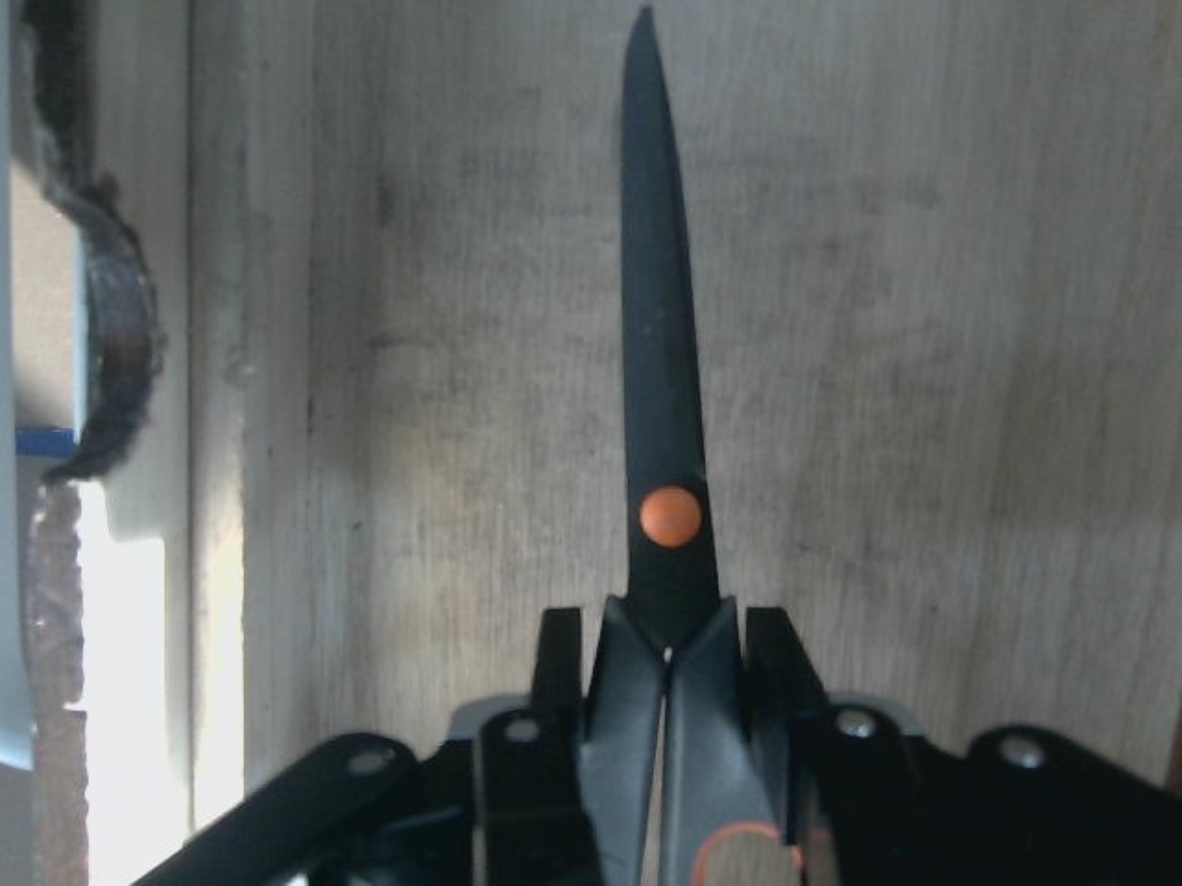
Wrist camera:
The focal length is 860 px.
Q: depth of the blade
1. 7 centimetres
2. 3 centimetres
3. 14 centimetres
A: 3.
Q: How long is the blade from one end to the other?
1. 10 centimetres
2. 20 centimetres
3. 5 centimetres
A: 1.
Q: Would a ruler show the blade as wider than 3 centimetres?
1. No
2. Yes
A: 1.
